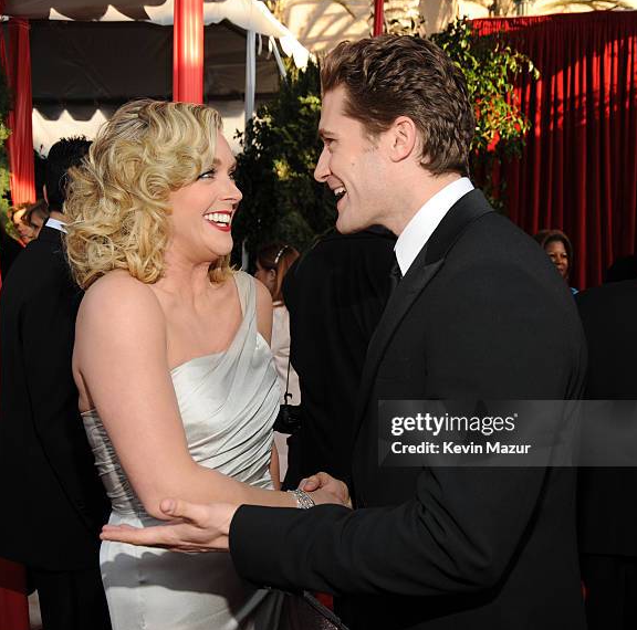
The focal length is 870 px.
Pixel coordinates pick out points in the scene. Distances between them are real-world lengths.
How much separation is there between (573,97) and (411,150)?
8.05 m

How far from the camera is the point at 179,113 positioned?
1.90 metres

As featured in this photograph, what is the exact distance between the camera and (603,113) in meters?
8.75

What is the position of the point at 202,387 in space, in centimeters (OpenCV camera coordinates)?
(-24, 15, 183)

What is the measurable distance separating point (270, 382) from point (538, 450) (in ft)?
3.38

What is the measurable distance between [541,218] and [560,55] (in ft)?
5.32

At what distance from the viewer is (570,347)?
111cm

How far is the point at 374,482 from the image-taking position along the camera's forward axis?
1268 mm

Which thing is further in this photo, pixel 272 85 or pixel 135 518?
pixel 272 85

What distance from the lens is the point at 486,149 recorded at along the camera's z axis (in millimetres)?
6699

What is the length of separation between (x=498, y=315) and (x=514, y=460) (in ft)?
0.59

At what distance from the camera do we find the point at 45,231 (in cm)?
253

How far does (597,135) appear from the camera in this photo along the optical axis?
8.78m

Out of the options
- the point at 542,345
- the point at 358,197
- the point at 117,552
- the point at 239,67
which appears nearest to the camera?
the point at 542,345

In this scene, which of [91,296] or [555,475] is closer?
[555,475]

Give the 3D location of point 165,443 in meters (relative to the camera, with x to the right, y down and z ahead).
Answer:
(-0.27, 0.23, 1.55)

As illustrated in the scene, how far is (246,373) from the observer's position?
1.99 m

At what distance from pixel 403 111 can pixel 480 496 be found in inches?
26.4

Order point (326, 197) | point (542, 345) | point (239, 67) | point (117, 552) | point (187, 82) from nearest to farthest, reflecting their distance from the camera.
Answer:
point (542, 345), point (117, 552), point (187, 82), point (326, 197), point (239, 67)

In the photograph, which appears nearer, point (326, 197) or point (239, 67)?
point (326, 197)

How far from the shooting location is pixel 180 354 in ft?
5.94

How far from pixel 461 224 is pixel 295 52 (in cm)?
706

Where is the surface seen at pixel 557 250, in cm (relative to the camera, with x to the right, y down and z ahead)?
(154, -42, 563)
